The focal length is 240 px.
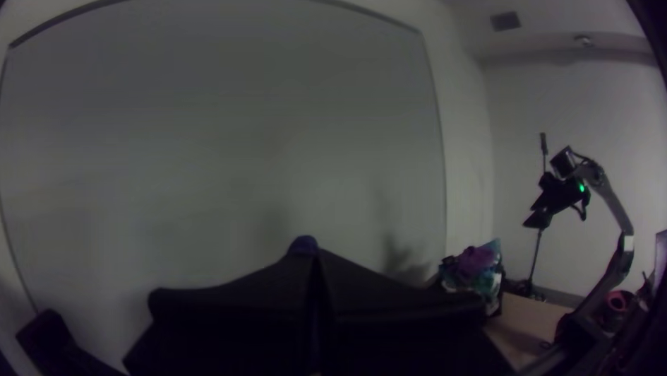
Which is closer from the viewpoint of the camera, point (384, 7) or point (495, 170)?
point (384, 7)

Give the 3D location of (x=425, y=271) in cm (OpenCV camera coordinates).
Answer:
(51.9, 45.4, 122.9)

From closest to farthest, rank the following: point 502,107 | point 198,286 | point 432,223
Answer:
point 198,286
point 432,223
point 502,107

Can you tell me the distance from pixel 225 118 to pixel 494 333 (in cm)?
108.4

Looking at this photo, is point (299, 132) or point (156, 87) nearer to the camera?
point (156, 87)

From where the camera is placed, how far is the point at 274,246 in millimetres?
722

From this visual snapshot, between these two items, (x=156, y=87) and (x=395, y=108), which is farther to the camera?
(x=395, y=108)

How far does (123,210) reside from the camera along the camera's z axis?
1.486 feet

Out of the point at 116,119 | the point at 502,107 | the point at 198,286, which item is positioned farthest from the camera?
the point at 502,107

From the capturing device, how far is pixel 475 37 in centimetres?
154.0

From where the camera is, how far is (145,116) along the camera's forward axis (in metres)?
0.48

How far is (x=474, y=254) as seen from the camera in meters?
0.76

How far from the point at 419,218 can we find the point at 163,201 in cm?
106.9

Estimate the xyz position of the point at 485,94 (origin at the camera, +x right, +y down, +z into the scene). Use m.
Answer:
(1.341, -0.809, 1.706)

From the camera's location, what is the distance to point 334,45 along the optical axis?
805mm

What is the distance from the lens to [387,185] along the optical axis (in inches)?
38.82

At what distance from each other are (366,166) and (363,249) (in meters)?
0.32

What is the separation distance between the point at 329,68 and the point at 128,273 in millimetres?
918

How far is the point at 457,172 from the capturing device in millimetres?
1358

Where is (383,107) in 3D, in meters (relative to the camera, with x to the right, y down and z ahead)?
(0.211, -0.331, 0.957)

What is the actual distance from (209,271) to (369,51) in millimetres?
1008

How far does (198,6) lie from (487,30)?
2.00 meters

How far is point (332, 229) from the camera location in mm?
843
